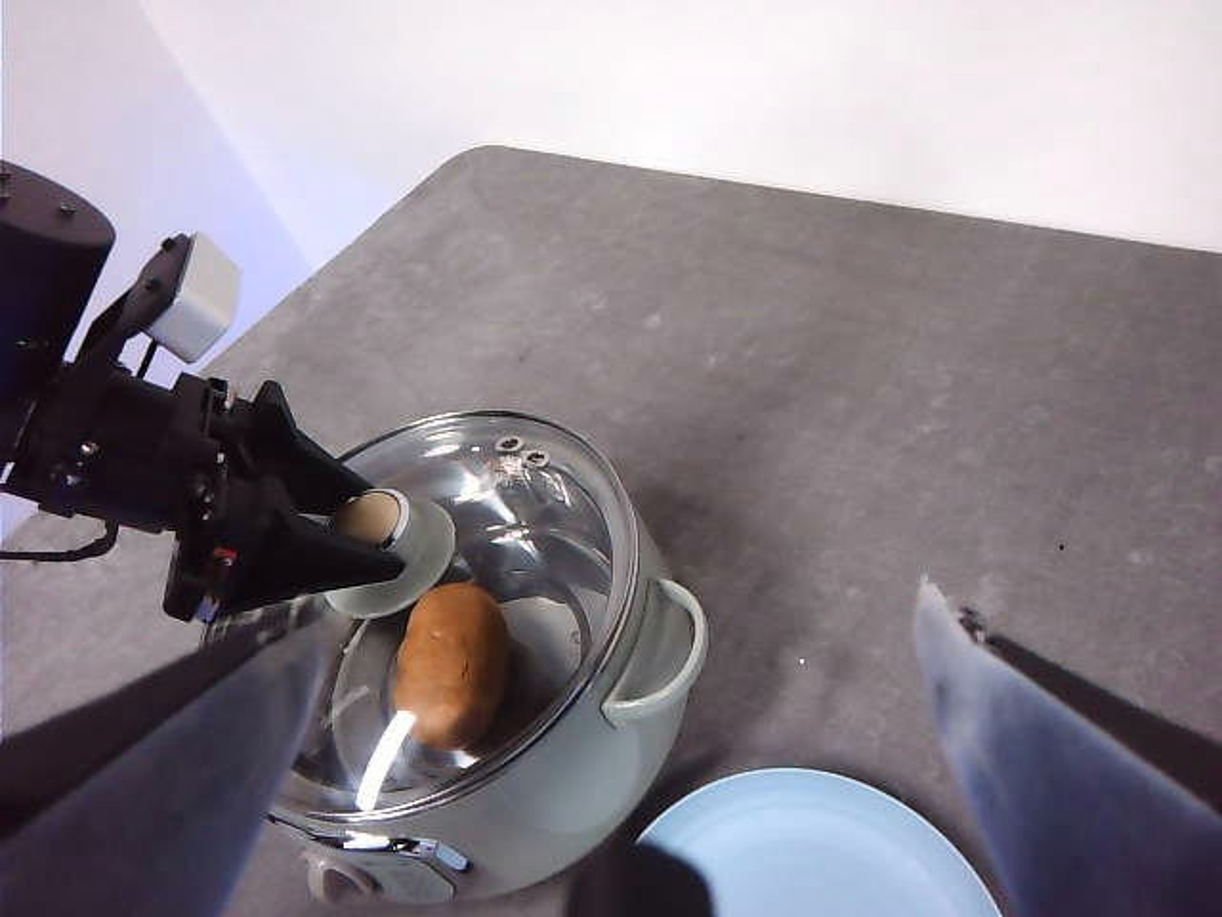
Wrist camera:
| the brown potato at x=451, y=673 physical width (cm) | 6 |
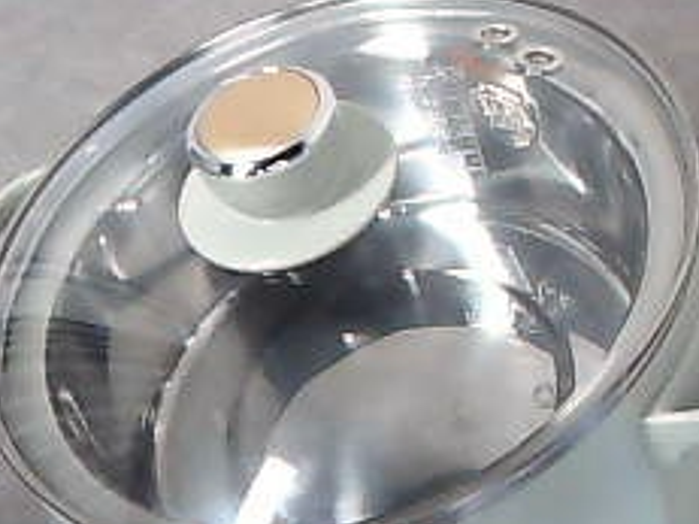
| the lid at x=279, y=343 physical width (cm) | 23 |
